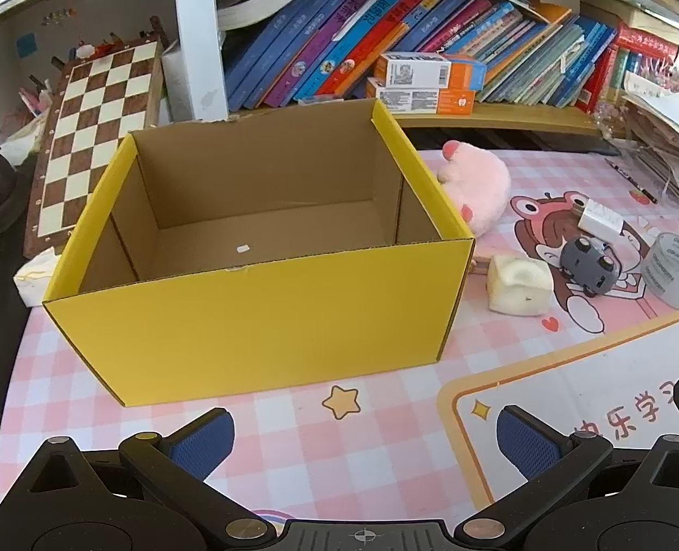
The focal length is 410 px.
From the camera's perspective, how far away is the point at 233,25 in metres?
0.399

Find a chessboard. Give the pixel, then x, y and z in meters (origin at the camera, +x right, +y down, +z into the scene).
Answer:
[99,128], at (-0.270, -0.170, 0.376)

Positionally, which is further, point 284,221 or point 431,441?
point 284,221

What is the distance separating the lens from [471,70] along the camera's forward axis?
48.3 cm

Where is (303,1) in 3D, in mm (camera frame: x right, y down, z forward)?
(-52, -359, 438)

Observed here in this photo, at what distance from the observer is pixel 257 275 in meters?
0.195

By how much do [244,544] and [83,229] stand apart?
9.58 inches

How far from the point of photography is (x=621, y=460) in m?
0.072

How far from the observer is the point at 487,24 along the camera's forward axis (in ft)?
1.578

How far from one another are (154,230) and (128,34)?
0.457 metres

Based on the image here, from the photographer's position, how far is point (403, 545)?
0.172 feet

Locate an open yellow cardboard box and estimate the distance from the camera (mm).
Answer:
[256,323], 220 mm

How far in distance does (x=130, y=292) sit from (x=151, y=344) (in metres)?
0.044

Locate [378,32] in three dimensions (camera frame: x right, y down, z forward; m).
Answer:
(0.047, -0.335, 0.480)

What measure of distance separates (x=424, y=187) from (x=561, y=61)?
0.518 m

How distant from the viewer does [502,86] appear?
0.559 meters

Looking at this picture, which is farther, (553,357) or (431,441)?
(553,357)

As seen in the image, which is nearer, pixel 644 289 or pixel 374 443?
pixel 374 443

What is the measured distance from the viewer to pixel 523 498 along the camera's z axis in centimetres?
6.2
